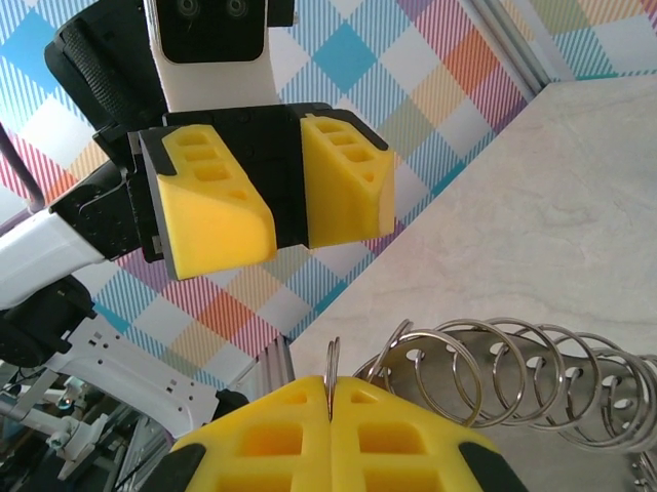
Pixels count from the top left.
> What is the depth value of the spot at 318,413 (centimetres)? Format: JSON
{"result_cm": 7.3}
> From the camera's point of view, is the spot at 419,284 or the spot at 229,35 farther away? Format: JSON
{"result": "spot at 419,284"}
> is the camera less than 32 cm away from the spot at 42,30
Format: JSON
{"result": false}
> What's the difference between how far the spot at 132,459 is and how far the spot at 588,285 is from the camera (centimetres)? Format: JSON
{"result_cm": 66.7}
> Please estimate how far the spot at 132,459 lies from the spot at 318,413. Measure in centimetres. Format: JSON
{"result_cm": 125.5}
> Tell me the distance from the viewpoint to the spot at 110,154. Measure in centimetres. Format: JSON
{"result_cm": 24.8}
